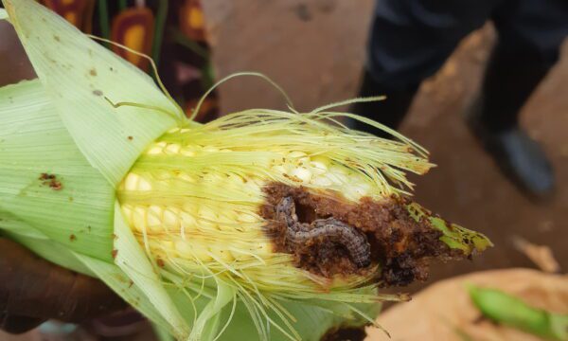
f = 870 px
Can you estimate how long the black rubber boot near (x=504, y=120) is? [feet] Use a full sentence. The longest side of the black rubber boot near (x=504, y=120) is approximately 1.1 feet.
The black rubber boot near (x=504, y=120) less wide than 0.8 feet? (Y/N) Y
